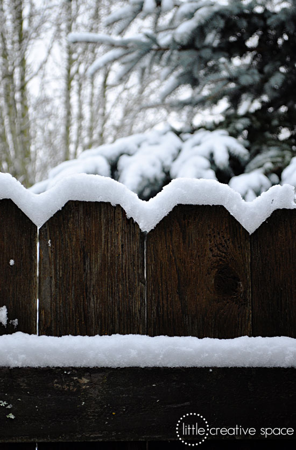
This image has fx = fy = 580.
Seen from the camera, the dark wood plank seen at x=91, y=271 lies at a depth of 75.8 cm.
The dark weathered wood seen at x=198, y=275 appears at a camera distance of 77.5 cm.
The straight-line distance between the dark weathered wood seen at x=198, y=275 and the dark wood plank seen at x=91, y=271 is 14.3 cm.
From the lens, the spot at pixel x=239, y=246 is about 79.1 cm away.
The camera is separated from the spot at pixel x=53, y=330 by 74.7 cm.
